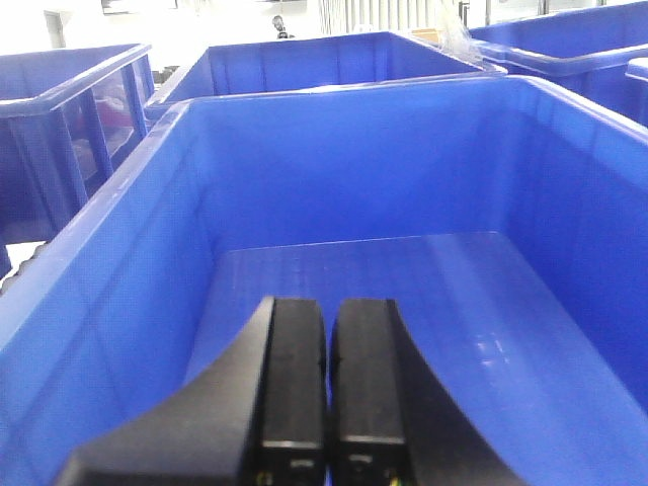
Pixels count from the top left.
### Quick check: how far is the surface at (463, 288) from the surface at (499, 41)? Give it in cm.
about 79.0 centimetres

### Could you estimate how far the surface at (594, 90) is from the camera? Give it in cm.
about 56.0 centimetres

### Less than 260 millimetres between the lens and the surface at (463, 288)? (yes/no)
no

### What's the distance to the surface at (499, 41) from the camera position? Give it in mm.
about 1048 millimetres

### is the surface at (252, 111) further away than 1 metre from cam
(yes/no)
no

